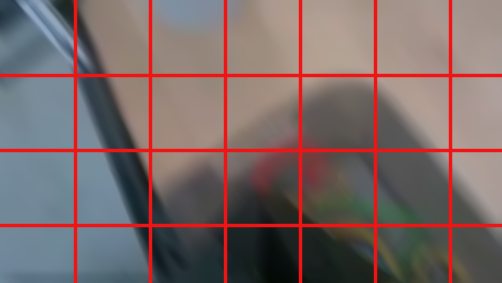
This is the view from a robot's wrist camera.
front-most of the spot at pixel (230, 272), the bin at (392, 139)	the spot at pixel (230, 272)
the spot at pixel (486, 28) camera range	10.2 inches
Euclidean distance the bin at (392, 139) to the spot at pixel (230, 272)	8.6 inches
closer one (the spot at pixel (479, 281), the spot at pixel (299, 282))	the spot at pixel (299, 282)
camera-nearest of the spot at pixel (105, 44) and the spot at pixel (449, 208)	the spot at pixel (449, 208)
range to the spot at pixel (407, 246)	9.3 inches
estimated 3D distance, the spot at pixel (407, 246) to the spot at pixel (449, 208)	1.4 inches
